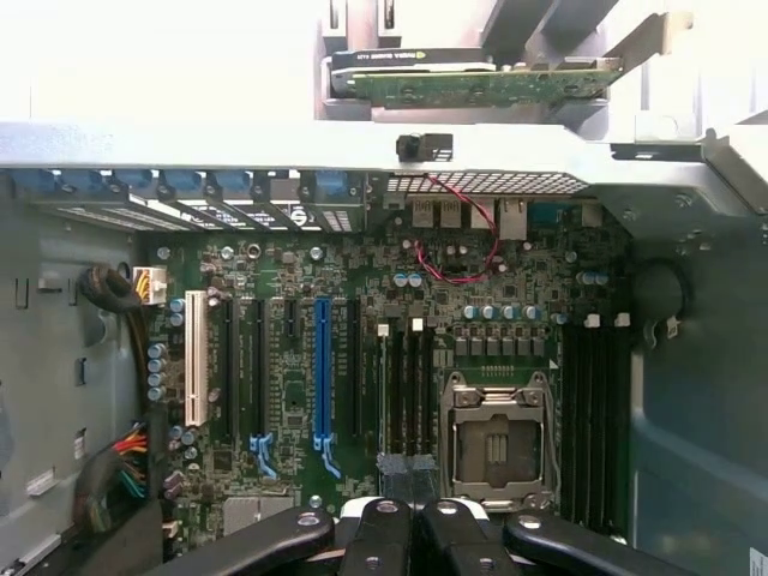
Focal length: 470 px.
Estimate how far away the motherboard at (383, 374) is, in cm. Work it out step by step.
Physical size ≈ 27.4 cm
Edges: (153, 394), (562, 360)
Size in the image = sqrt((562 - 153)^2 + (394 - 360)^2) = 410 px
Distance = focal length * physical size / size in the image = 470 * 27.4 / 410 = 31.4 cm
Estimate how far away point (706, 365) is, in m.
0.256
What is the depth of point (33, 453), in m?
0.219
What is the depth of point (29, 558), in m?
0.213
